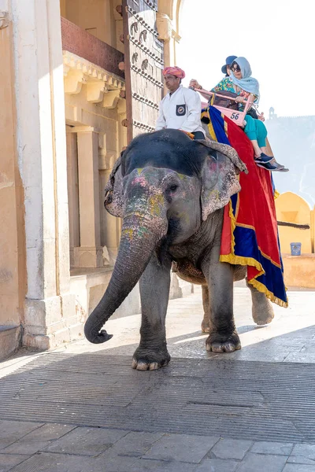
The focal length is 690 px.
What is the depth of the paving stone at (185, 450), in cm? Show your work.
Opposite edges: (144, 458), (217, 439)
Physical size ≈ 36.9 cm
Size in the image = √((217 - 144)² + (458 - 439)²) = 75 px
Depth = focal length · physical size / size in the image = 690 · 36.9 / 75 = 339.5 cm
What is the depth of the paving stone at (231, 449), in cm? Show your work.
Opposite edges: (213, 447), (248, 451)
Physical size ≈ 16.9 cm
Size in the image = √((248 - 213)² + (451 - 447)²) = 35 px
Depth = focal length · physical size / size in the image = 690 · 16.9 / 35 = 333.2 cm
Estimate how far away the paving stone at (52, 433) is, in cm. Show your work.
Opposite edges: (25, 435), (70, 431)
Physical size ≈ 24.4 cm
Size in the image = √((70 - 25)² + (435 - 431)²) = 45 px
Depth = focal length · physical size / size in the image = 690 · 24.4 / 45 = 374.1 cm
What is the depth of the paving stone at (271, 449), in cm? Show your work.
Opposite edges: (252, 448), (291, 449)
Physical size ≈ 18.8 cm
Size in the image = √((291 - 252)² + (449 - 448)²) = 39 px
Depth = focal length · physical size / size in the image = 690 · 18.8 / 39 = 332.6 cm
